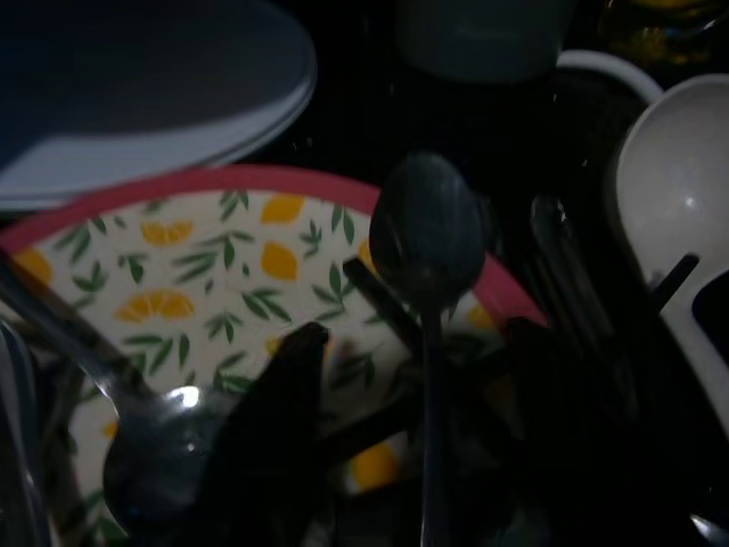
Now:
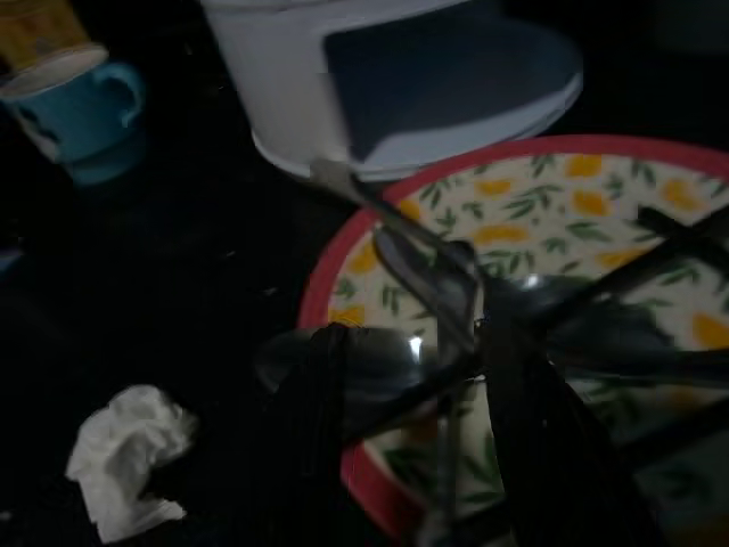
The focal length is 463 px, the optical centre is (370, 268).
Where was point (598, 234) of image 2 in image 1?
[278, 309]
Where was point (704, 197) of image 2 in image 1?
hidden
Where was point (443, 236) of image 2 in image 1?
[80, 308]
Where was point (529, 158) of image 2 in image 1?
[218, 194]
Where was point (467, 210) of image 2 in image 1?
[124, 265]
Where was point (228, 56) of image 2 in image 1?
out of view
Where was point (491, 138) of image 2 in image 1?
[180, 159]
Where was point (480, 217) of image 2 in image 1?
[138, 277]
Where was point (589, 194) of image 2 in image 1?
[281, 248]
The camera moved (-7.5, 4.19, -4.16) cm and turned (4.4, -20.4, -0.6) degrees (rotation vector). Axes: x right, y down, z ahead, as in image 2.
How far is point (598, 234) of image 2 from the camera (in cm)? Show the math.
Match in image 1: (278, 309)
Lens distortion: small
Without the rotation = (278, 309) rotated by (-4.4, 20.4, 0.6) degrees = (444, 345)
Parallax in x = 444 - 598 = -154 px
Pixels from centre = 444 - 370 = 74 px
Depth = (focal length × move right - pixels from centre × move ahead) / parallax = (463 × (-7.5) - 74 × (-4.16)) / (-154) = (-3472.5 - (-307.84)) / (-154) = -3164.66 / (-154) = 20.5 cm
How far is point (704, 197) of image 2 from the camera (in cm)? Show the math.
Match in image 1: hidden, so can't triangulate
Depth ≈ 20.0 cm
